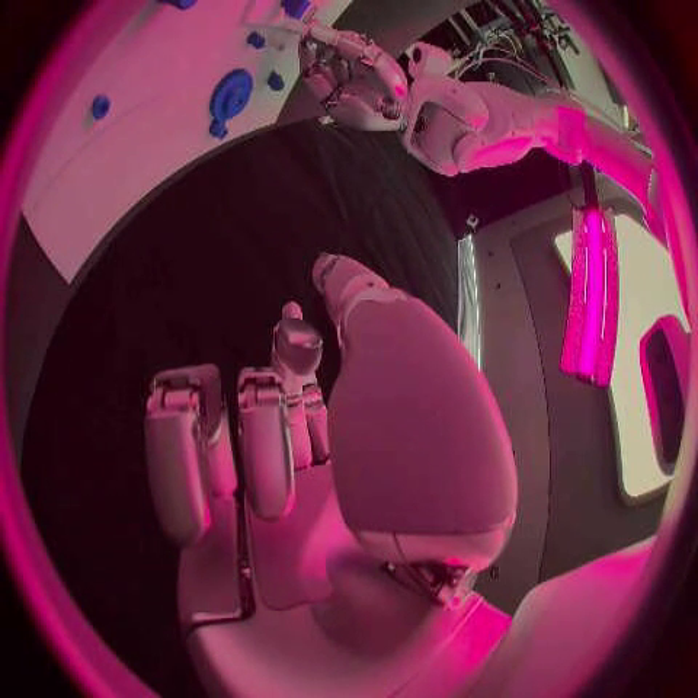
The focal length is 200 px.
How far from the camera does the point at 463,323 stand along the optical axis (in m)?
1.50

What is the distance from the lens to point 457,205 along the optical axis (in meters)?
2.01

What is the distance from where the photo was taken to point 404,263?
1.11m

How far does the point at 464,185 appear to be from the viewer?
182.0 centimetres

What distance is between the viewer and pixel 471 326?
57.68 inches
